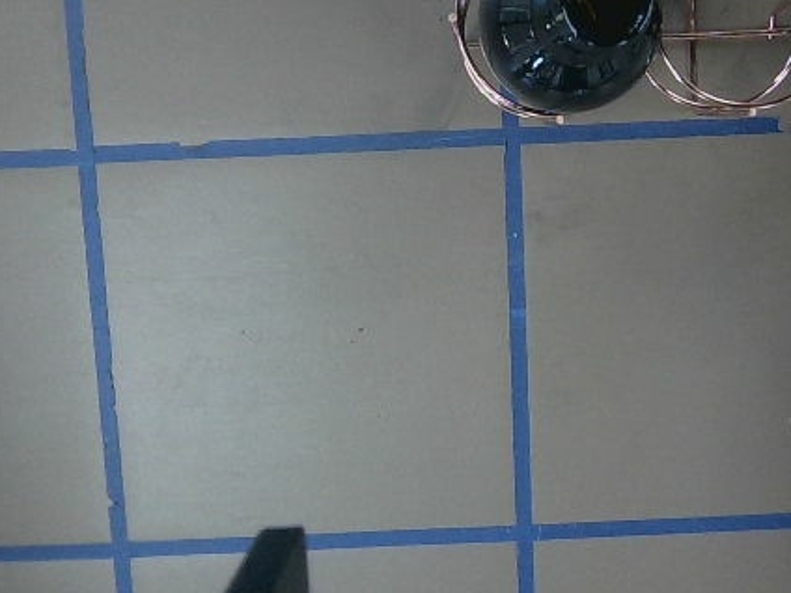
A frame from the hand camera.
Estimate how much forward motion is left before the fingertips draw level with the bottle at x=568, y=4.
About 8.7 cm.

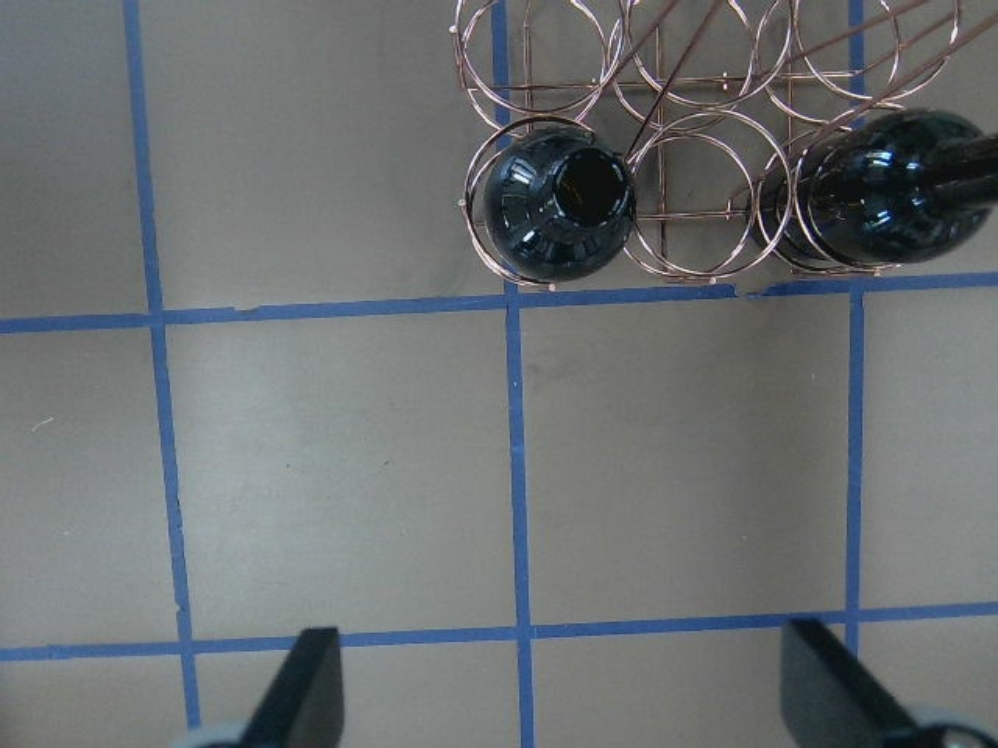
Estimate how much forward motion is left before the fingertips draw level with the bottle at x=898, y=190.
About 16.7 cm.

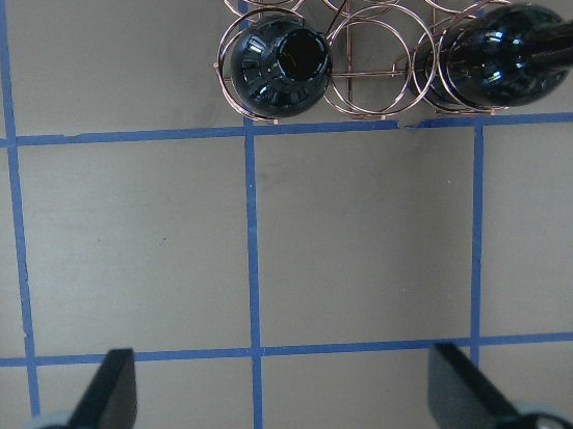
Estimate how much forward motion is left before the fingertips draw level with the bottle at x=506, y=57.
About 16.8 cm.

